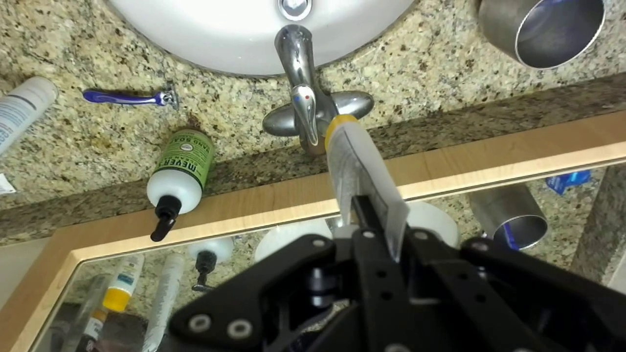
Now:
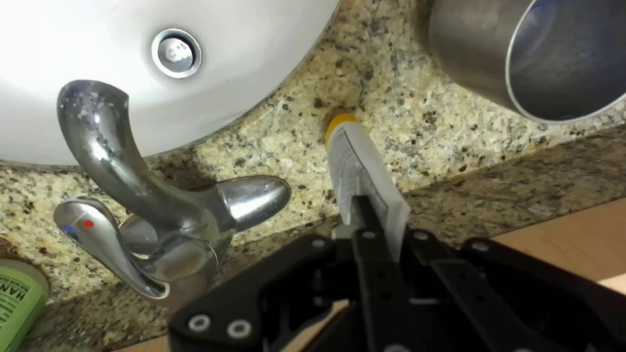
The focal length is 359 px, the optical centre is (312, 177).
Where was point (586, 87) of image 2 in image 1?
[558, 52]
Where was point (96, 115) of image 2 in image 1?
[298, 44]
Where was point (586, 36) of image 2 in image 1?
[565, 23]
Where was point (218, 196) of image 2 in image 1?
[333, 101]
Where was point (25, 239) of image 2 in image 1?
[207, 118]
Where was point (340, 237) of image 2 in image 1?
on the gripper
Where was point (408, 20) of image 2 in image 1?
[467, 1]
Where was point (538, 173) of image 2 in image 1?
[531, 105]
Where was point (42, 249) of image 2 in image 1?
[215, 126]
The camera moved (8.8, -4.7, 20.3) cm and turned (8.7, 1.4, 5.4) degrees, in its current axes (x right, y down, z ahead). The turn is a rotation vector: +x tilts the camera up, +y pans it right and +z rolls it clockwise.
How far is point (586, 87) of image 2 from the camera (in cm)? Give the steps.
Match in image 1: (558, 52)
Lens distortion: small
With the camera's turn undone = (558, 52) rotated by (-8.7, -1.4, -5.4) degrees = (526, 91)
Disparity in x = 526 - 586 = -60 px
Pixels from centre = 526 - 312 = 214 px
Depth = (focal length * move right - pixels from centre * move ahead) / disparity = (359 * 8.8 - 214 * 20.3) / (-60) = (3159.2 - 4344.2) / (-60) = -1185 / (-60) = 19.8 cm
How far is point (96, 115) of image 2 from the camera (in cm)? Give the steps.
Match in image 1: (298, 44)
Lens distortion: small
With the camera's turn undone = (298, 44) rotated by (-8.7, -1.4, -5.4) degrees = (281, 105)
Disparity in x = 281 - 96 = 185 px
Pixels from centre = 281 - 312 = -31 px
Depth = (focal length * move right - pixels from centre * move ahead) / disparity = (359 * 8.8 - (-31) * 20.3) / 185 = (3159.2 - (-629.3)) / 185 = 3788.5 / 185 = 20.5 cm
